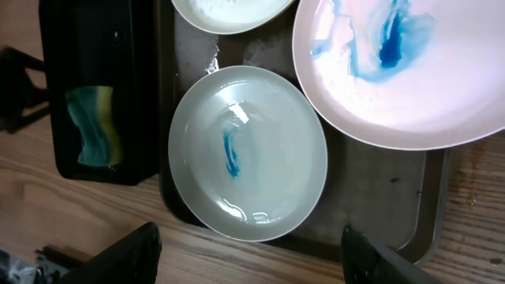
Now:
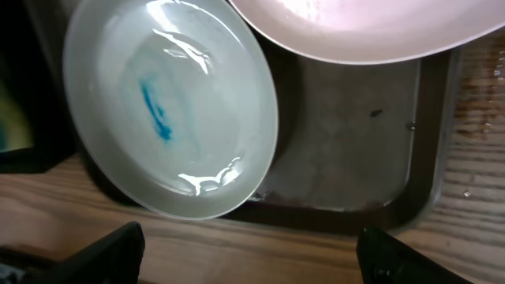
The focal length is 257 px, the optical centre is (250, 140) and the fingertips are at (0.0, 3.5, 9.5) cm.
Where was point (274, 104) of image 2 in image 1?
[326, 161]
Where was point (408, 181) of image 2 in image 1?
[415, 233]
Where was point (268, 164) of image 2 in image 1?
[314, 205]
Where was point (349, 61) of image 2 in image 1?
[378, 144]
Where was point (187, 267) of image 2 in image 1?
out of view
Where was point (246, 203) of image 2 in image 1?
[288, 234]
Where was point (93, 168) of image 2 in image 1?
[168, 189]
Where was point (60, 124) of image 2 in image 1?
[154, 151]
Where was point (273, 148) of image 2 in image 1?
[320, 193]
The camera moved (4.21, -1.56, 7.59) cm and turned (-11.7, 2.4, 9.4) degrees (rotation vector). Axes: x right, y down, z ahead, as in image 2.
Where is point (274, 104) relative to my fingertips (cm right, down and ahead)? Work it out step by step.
Same point in image 1: (326, 161)
Lens distortion: small
Without the rotation = (326, 161) rotated by (11.7, -2.4, -9.4) degrees = (313, 97)
Shift in x = 313 - 274 = 39 px
Pixels from centre = 313 - 250 = 63 px
Depth = (focal length · move right - pixels from centre · move ahead) / shift = (257 · 4.21 - 63 · 7.59) / 39 = (1081.97 - 478.17) / 39 = 603.8 / 39 = 15.5 cm
Right of the camera = (x - centre x) · depth / focal length = (274 - 250) · 15.5 / 257 = 1.4 cm
Down from the camera = (y - centre y) · depth / focal length = (104 - 140) · 15.5 / 257 = -2.2 cm
From the fingertips = (right, down, depth) - fingertips = (1.4, -2.2, 15.5) - (0.0, 3.5, 9.5) = (1.4, -5.7, 6.0) cm
Is that point where the fingertips would close? no
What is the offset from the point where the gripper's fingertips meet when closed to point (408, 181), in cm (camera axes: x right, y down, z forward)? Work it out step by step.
Same point in image 1: (415, 233)
Lens distortion: small
Without the rotation = (415, 233) rotated by (11.7, -2.4, -9.4) degrees = (402, 151)
Shift in y = 151 - 181 = -30 px
Pixels from centre = 151 - 140 = 11 px
Depth = (focal length · move down - pixels from centre · move ahead) / shift = (257 · (-1.56) - 11 · 7.59) / (-30) = (-400.92 - 83.49) / (-30) = -484.41 / (-30) = 16.1 cm
Right of the camera = (x - centre x) · depth / focal length = (408 - 250) · 16.1 / 257 = 9.9 cm
Down from the camera = (y - centre y) · depth / focal length = (181 - 140) · 16.1 / 257 = 2.6 cm
From the fingertips = (right, down, depth) - fingertips = (9.9, 2.6, 16.1) - (0.0, 3.5, 9.5) = (9.9, -0.9, 6.6) cm
Is that point where the fingertips would close? no
